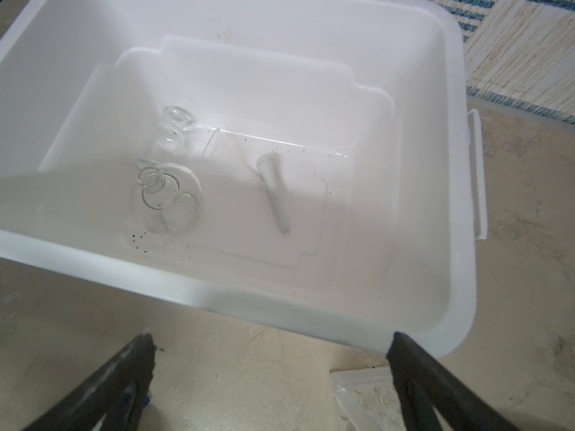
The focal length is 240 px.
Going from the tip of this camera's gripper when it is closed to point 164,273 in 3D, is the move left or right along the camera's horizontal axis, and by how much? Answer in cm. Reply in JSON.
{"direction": "left", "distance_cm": 5.5}

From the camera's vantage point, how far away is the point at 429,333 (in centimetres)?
11.8

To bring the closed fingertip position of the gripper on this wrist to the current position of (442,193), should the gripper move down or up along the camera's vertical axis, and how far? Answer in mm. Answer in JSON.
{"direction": "up", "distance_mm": 61}

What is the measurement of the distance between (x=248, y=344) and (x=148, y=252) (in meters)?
0.158

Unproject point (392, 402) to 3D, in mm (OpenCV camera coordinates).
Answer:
(106, 179, 259)

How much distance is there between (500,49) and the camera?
0.354m

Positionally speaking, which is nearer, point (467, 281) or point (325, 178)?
point (467, 281)

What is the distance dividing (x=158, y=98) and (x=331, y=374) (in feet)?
1.222

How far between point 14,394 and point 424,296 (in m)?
0.398

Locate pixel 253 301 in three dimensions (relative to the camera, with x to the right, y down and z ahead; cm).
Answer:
(-1.7, 3.9, 11.7)

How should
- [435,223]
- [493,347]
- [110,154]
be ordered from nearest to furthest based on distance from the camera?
[435,223]
[110,154]
[493,347]

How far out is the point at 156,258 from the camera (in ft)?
0.945

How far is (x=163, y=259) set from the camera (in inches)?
11.33

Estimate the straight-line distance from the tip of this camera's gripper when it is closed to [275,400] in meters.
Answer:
0.205

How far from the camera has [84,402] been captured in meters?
0.060

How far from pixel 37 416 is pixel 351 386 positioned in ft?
1.064

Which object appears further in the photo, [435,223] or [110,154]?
[110,154]

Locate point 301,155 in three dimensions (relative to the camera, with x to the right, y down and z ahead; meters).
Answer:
(0.018, -0.079, 0.340)

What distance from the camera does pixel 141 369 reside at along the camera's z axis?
84 mm

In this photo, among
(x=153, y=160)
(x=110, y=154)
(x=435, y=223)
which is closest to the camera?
(x=435, y=223)

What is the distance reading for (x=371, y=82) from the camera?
0.797ft

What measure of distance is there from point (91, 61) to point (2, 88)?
79 mm

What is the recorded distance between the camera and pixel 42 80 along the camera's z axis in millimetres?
180

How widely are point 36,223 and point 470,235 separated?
12.21 inches

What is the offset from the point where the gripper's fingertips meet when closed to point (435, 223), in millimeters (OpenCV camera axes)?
(93, -45, 53)

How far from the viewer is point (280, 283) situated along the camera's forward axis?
0.946 ft

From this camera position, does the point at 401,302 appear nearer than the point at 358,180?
Yes
